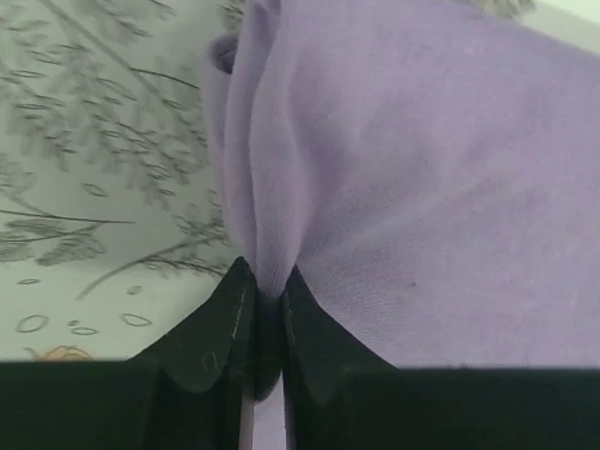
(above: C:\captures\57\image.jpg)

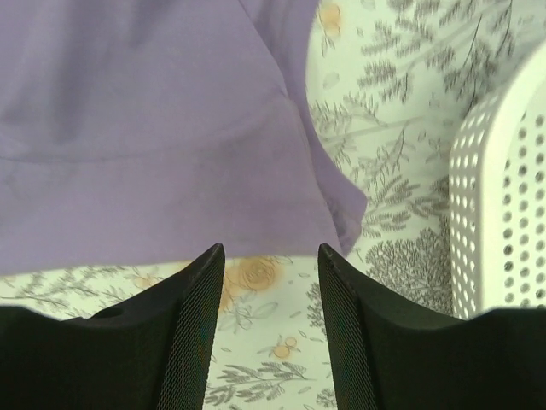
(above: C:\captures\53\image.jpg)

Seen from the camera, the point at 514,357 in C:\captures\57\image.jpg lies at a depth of 18.4 centimetres.
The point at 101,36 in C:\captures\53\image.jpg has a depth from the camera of 21.4 centimetres.
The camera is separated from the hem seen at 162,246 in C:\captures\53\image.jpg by 24.2 centimetres.
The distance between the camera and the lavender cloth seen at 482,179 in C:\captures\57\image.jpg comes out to 14.6 centimetres.
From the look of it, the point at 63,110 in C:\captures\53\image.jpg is 22.5 centimetres from the camera.
